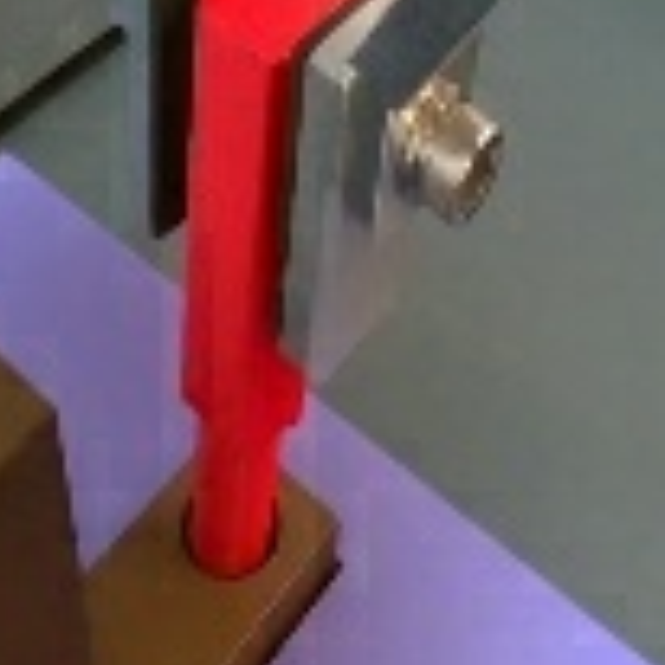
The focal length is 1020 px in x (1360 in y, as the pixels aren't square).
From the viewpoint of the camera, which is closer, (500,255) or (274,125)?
(274,125)

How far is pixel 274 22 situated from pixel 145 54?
1.9 cm

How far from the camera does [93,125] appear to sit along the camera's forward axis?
37.0cm

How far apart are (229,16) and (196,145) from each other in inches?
0.69

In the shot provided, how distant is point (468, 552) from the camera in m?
0.202

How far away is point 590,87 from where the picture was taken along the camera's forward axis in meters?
0.398

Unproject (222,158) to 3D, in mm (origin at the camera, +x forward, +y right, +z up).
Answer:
(139, -15, 18)

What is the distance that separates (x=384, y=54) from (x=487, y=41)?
1.017ft

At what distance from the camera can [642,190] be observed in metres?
0.363

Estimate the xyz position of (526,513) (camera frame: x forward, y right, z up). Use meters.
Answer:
(0.279, 0.051, -0.037)

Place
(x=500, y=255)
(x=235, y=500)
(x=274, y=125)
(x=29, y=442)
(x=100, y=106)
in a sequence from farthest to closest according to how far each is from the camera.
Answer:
(x=100, y=106)
(x=500, y=255)
(x=235, y=500)
(x=274, y=125)
(x=29, y=442)

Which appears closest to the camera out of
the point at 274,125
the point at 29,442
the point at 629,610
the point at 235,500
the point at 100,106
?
the point at 29,442

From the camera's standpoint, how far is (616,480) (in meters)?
0.288

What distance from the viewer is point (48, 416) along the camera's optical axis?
0.109m

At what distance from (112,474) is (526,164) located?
8.12 inches

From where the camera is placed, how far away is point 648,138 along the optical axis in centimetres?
38.0

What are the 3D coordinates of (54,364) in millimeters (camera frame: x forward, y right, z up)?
(224, -63, -5)

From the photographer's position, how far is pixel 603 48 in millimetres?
412

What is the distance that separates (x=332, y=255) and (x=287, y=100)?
16mm

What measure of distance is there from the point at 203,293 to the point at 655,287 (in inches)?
8.54

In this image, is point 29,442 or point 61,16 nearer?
point 29,442

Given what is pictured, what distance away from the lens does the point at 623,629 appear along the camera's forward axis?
0.260m
